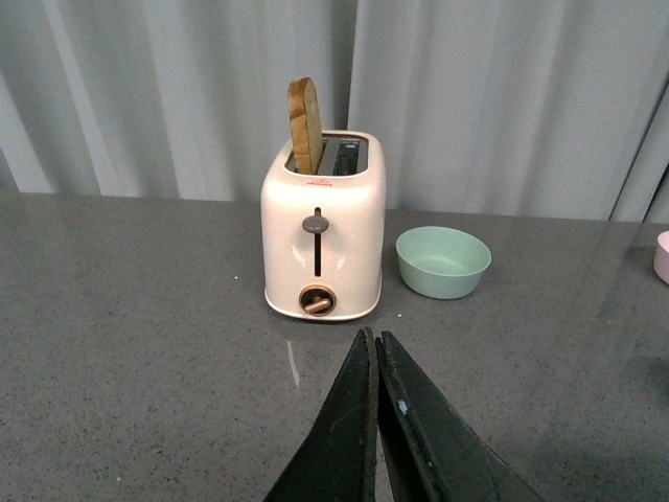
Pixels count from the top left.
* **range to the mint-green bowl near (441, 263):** 58.7 cm
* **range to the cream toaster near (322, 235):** 40.1 cm
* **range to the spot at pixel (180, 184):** 74.6 cm
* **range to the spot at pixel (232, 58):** 63.6 cm
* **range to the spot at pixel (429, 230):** 59.0 cm
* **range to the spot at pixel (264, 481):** 31.7 cm
